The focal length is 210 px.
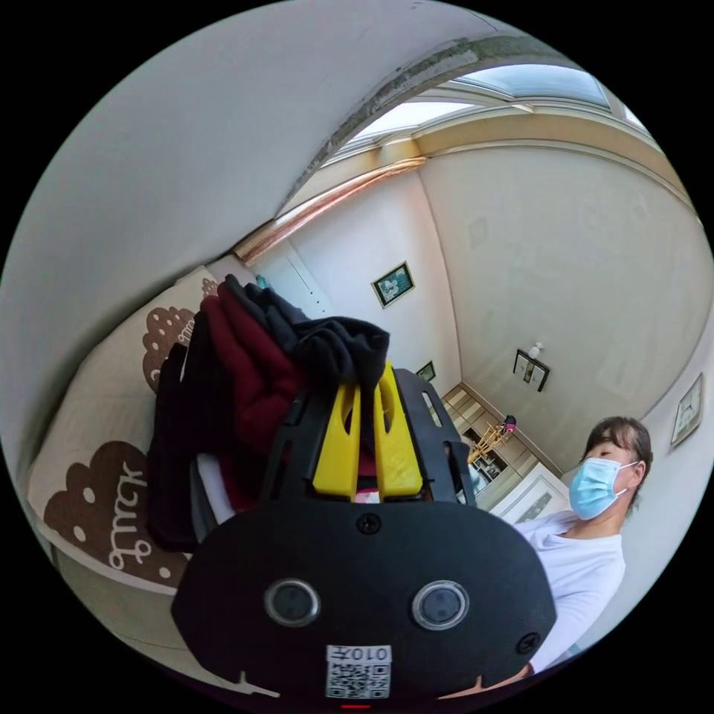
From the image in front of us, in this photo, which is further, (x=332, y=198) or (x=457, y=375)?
(x=457, y=375)

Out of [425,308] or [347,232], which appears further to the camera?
[425,308]

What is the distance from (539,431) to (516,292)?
3.471m

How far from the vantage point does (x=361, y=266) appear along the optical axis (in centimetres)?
304.1

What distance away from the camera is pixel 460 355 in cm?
529.7

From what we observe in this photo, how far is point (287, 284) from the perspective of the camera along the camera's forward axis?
271.1 cm

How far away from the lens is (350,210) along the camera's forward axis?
248.7 centimetres

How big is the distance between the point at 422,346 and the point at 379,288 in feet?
6.023

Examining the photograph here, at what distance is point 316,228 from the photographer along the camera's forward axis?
247.2cm

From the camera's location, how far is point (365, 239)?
2.821 metres

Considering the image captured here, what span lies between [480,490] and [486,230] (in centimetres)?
562.9

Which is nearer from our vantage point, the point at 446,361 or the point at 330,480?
the point at 330,480

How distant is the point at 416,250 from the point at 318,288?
71.97 inches

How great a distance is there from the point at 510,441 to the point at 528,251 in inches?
191.68

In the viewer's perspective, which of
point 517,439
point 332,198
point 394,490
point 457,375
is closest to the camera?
point 394,490

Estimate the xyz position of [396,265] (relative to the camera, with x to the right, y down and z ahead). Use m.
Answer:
(0.628, -1.657, 3.267)

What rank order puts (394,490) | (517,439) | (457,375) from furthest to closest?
(457,375)
(517,439)
(394,490)

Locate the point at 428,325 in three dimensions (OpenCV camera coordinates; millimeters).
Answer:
(1514, -841, 4328)

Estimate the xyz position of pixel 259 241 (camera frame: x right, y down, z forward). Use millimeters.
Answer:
(-1074, -1333, 1890)

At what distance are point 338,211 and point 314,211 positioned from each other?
2.217ft

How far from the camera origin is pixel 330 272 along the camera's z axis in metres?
2.907

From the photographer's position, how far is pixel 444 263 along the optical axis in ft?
11.842

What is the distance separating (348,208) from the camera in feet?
8.082
